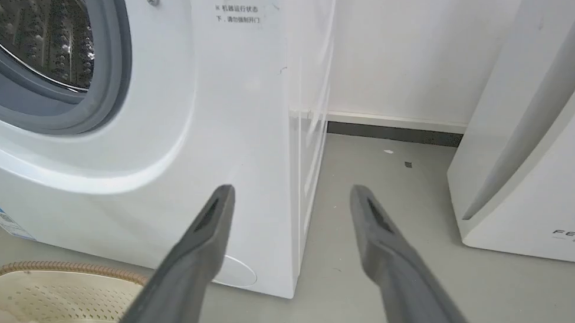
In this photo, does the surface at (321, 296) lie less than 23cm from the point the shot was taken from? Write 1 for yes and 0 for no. 0
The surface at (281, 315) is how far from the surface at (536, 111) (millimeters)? About 497mm apart.
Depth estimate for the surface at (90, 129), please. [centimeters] Roughly 33.0cm from the viewpoint.
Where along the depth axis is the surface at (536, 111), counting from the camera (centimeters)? It's roughly 39.9cm from the lens.
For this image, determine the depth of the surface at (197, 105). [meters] I'd estimate 0.246m.
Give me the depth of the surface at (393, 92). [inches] Its depth is about 29.3in.
